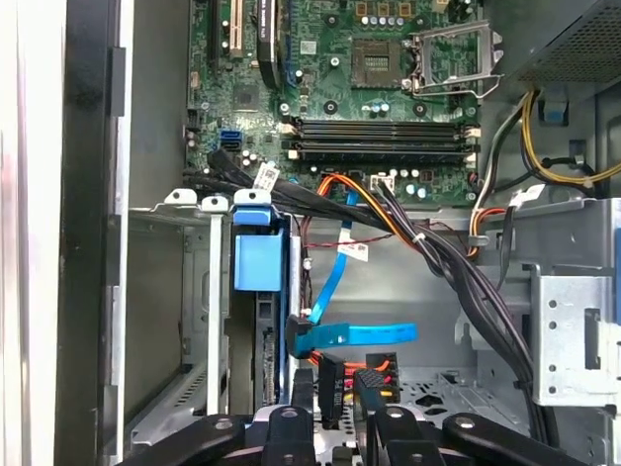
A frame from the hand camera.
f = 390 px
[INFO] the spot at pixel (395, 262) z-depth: 34.8 centimeters
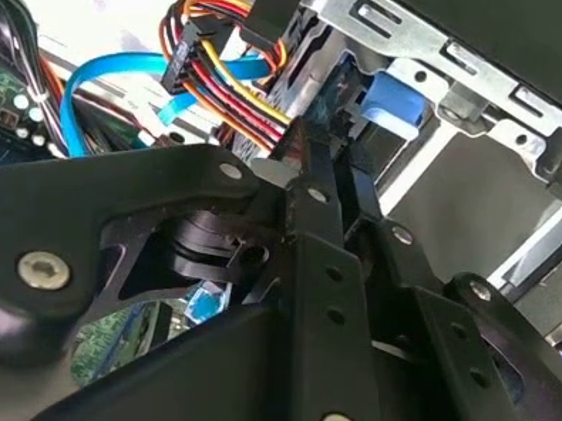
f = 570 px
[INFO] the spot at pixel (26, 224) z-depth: 7.4 centimeters
